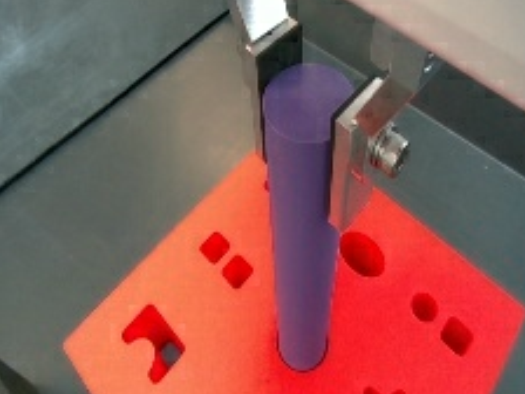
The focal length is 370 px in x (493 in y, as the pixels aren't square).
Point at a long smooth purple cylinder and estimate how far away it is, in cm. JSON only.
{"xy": [301, 104], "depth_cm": 12.5}
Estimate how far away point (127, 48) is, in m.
0.435
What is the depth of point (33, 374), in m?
0.288
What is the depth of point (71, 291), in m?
0.320
